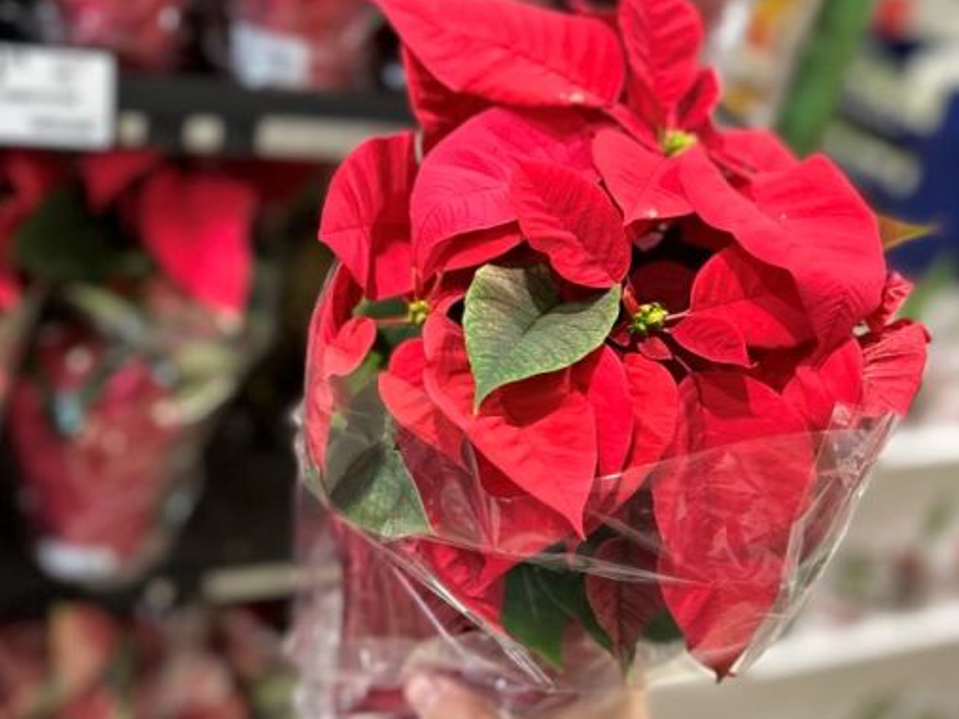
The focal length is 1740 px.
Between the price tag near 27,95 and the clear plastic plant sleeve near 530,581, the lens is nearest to the clear plastic plant sleeve.
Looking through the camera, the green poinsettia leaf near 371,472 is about 70.3 centimetres away.
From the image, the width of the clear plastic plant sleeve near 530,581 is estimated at 24.2 centimetres.
